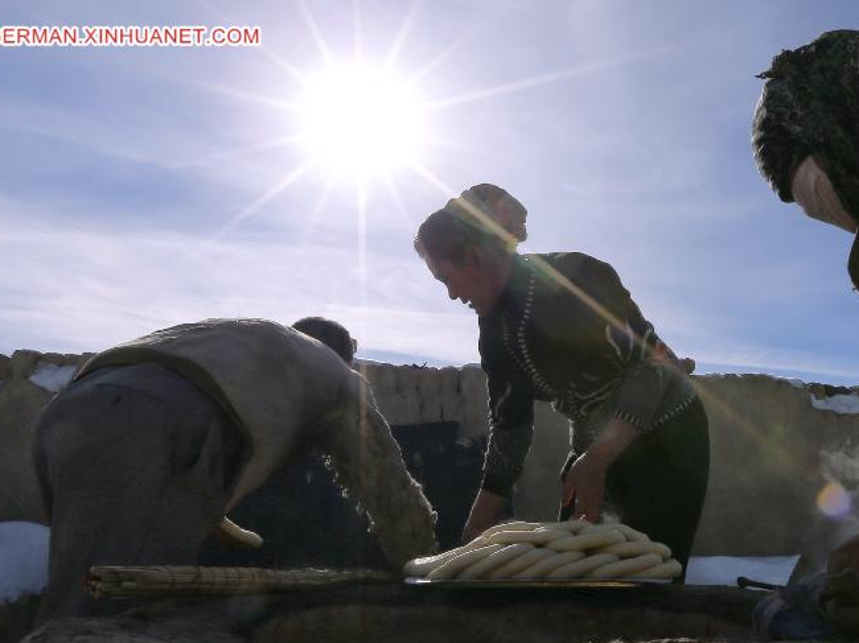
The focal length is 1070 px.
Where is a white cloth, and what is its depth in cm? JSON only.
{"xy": [820, 197], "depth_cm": 150.1}
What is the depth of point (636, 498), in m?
2.373
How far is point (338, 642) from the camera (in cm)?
163.5
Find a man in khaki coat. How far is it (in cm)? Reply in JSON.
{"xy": [206, 446], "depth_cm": 225.1}
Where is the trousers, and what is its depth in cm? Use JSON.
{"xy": [128, 477], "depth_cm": 208.1}
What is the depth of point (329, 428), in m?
2.806
